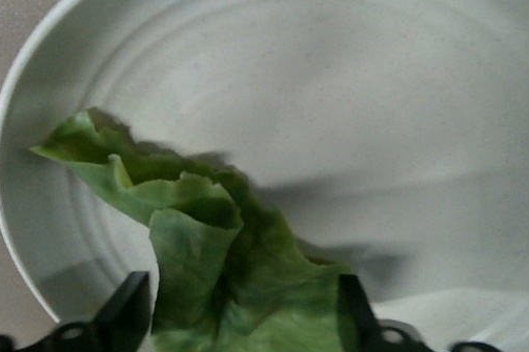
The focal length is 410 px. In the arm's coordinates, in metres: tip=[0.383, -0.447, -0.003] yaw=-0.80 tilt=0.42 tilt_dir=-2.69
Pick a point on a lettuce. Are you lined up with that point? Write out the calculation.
Lettuce: at (246, 321)
Spot straight below the gripper: (243, 301)
Error right in the picture: about 0.003 m
Error up in the picture: about 0.006 m, ignoring height (the point only appears below the landing spot because of the viewpoint)
Picture right, in the arm's axes = (cos(yaw), sin(yaw)) = (cos(-0.80), sin(-0.80)) = (0.697, -0.717)
Picture up, in the arm's axes = (-sin(yaw), cos(yaw)) = (0.717, 0.697)
Move = error right * picture right + error up * picture up = 0.003 * (0.697, -0.717) + 0.006 * (0.717, 0.697) = (0.006, 0.002) m
Target = tip + move = (0.383, -0.447) + (0.006, 0.002) = (0.389, -0.445) m
Length of the move = sqrt(0.006^2 + 0.002^2) = 0.006 m
Lined up (within 0.02 m)? 0.006 < 0.02, so yes
